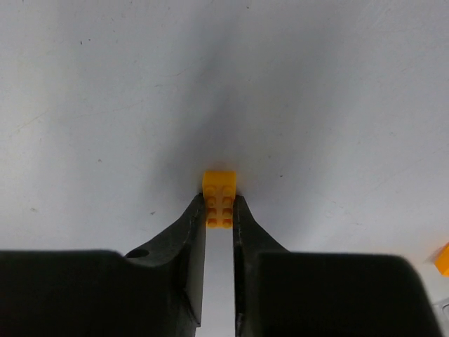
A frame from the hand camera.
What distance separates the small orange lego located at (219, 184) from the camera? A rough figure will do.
Estimated at 0.14 m.
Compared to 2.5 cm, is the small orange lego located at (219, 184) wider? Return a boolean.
False
